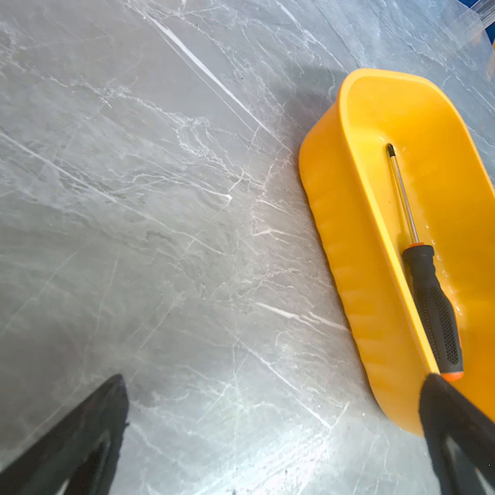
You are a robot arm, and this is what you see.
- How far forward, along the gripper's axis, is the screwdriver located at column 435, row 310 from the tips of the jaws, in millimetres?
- 120 mm.
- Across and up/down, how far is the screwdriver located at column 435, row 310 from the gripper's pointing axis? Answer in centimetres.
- Right: 12.5 cm; down: 7.7 cm.
